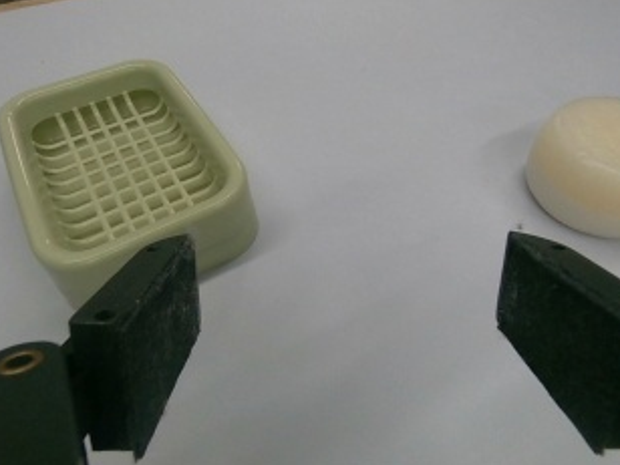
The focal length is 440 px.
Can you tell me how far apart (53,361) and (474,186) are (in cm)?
20.0

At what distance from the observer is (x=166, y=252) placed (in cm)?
9.0

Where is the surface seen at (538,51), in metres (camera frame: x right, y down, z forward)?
(0.155, -0.123, 0.298)

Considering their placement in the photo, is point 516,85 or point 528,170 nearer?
point 528,170

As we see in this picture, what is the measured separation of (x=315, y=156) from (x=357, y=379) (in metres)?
0.12

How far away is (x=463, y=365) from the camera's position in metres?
0.16

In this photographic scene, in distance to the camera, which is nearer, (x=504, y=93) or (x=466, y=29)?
(x=504, y=93)

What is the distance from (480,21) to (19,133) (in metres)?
0.31

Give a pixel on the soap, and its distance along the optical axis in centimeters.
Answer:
(614, 164), 17.7 centimeters

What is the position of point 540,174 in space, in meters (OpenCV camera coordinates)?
(0.104, -0.026, 0.199)

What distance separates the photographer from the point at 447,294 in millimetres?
179

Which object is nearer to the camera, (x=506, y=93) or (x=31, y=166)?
(x=31, y=166)

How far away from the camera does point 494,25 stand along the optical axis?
320 mm

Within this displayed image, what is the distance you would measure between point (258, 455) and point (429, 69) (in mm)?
247

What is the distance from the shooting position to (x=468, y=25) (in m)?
0.32

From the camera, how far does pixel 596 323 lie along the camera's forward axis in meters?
0.07

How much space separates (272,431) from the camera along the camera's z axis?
0.478 feet

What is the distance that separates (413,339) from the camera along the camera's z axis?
0.548 feet

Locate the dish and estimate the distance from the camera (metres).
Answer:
(125, 176), 0.198 metres
